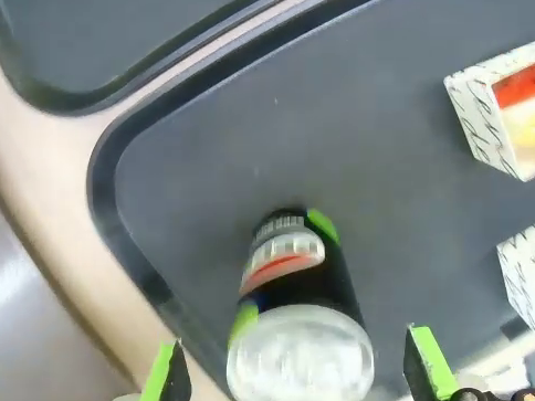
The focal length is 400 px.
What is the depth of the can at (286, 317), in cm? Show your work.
Actual size ≈ 4.4 cm
Edges: (237, 317), (362, 317)
Size in pixels = 362 − 237 = 125 px
Distance = focal length × actual size ÷ size in pixels = 400 × 4.4 ÷ 125 = 14.1 cm
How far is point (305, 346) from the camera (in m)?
0.129
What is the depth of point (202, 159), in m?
0.219
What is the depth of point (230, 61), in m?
0.198
